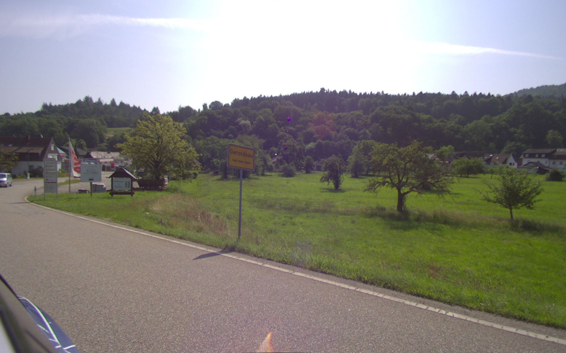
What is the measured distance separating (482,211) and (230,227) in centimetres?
2539

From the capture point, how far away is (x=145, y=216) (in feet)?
39.4

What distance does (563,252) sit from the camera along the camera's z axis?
1569cm

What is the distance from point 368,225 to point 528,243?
30.6ft

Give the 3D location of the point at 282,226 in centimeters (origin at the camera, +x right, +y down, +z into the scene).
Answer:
(30, 358, 2122)

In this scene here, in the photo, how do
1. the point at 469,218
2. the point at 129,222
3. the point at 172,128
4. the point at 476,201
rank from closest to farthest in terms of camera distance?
1. the point at 129,222
2. the point at 469,218
3. the point at 476,201
4. the point at 172,128

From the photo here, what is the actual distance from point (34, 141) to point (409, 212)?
9498cm

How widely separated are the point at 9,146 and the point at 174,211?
9234 centimetres

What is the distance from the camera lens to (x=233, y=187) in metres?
49.0

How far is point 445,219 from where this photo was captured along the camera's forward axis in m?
23.5

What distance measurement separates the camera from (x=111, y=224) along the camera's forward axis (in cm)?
1090

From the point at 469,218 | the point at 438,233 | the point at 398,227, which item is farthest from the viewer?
the point at 469,218

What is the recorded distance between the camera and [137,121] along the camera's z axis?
4088 centimetres

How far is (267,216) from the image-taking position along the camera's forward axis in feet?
82.9

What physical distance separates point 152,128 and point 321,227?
31.7m

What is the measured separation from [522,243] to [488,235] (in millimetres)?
1913

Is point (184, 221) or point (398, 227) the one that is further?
point (398, 227)

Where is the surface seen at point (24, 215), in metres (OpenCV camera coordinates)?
(-11.67, 1.80, 13.53)

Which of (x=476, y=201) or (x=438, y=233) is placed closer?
(x=438, y=233)

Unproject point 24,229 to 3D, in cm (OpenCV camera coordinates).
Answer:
(-827, 170, 956)

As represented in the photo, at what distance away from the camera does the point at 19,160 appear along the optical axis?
248ft

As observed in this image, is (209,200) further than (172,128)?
No

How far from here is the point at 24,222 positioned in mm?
11260
